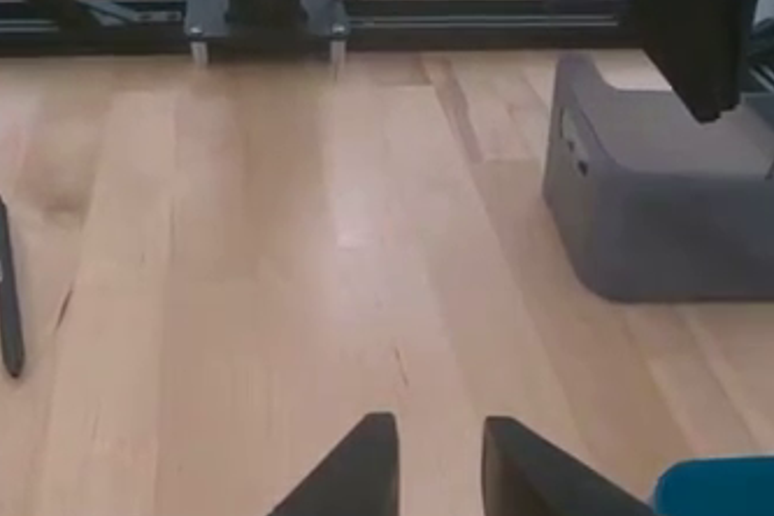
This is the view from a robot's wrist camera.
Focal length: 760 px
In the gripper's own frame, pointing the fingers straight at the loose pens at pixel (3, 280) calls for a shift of 0.202 m to the left and 0.054 m down.
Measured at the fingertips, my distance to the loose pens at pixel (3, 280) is 0.346 m.
